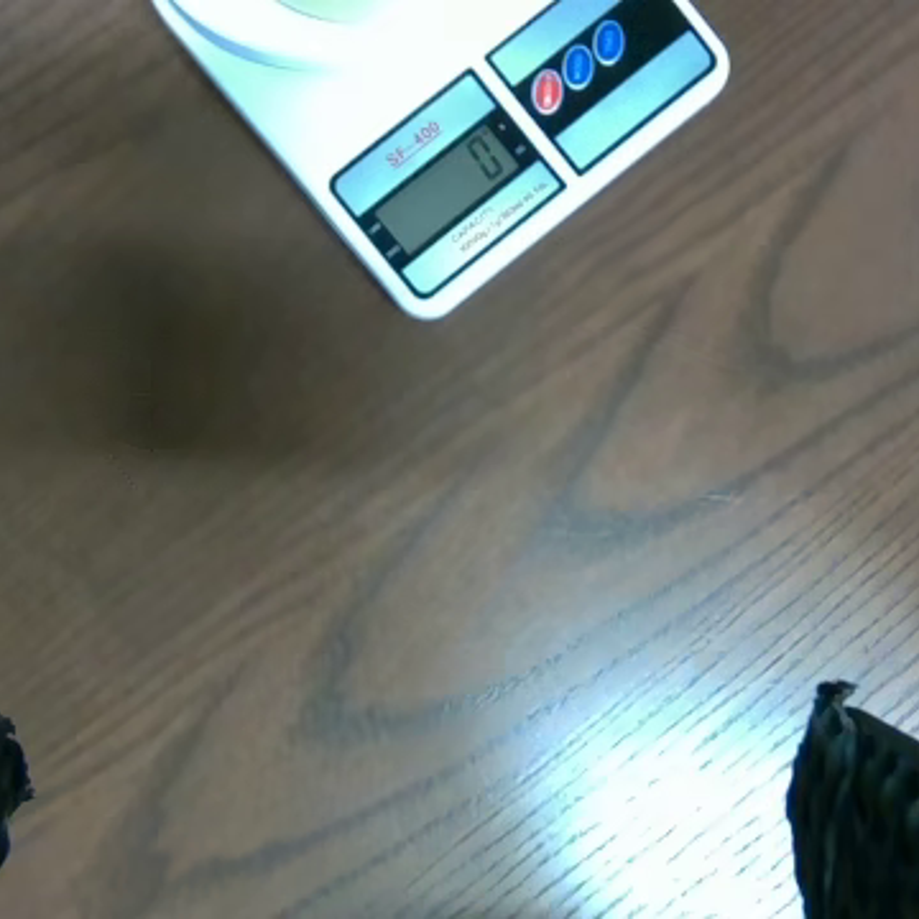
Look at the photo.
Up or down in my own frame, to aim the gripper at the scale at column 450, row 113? Go up.
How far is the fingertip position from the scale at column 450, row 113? The scale sits 10.1 inches from the gripper's fingertips.
